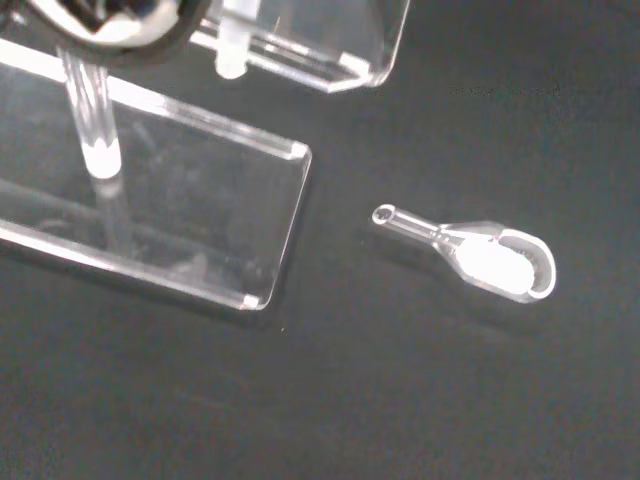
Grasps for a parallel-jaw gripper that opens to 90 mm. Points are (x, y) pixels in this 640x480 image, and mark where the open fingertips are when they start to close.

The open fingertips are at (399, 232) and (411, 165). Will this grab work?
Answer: No

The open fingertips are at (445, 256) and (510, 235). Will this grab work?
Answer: No

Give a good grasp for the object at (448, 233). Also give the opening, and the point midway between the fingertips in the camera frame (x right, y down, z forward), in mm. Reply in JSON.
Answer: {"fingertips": [[477, 210], [529, 314]], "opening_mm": 64, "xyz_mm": [101, 11, 344]}

